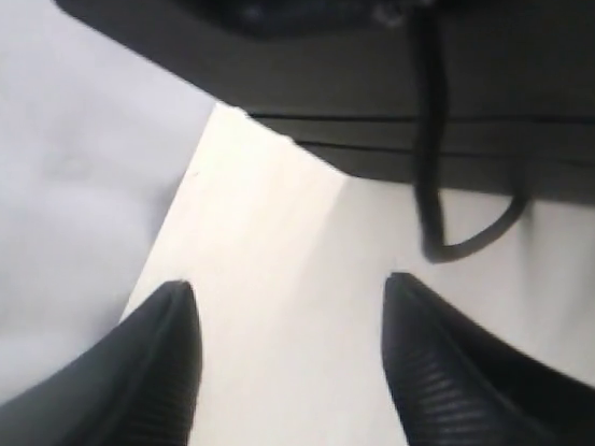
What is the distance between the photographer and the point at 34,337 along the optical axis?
0.46 metres

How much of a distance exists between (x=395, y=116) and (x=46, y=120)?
0.32m

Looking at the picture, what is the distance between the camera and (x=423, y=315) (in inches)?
3.71

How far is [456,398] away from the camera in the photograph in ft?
0.26

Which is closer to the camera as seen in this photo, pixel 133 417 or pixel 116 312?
pixel 133 417

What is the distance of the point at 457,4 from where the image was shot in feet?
0.46

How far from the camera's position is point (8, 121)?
0.41 meters

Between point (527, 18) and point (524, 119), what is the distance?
0.209ft

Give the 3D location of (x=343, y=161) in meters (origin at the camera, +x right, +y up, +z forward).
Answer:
(0.029, 0.038, 0.328)

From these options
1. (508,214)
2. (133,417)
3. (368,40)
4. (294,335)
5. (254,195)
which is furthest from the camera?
(254,195)

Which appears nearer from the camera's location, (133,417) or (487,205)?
(133,417)

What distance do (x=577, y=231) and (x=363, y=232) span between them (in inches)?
4.94

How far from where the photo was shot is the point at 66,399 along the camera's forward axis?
68 millimetres

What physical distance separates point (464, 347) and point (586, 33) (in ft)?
0.32

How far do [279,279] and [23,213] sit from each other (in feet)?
0.73

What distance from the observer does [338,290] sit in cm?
34.4

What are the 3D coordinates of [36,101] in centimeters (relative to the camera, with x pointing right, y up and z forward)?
(-20.9, 9.7, 41.7)

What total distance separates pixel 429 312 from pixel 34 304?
1.459 feet

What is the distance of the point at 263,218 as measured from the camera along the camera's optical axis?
1.370 ft

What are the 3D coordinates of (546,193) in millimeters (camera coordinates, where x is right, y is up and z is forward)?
(120, 14, 262)

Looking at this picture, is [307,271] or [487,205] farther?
[307,271]

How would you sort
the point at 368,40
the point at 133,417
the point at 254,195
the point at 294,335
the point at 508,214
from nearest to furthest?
the point at 133,417 < the point at 368,40 < the point at 508,214 < the point at 294,335 < the point at 254,195

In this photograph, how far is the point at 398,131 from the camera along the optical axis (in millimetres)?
246
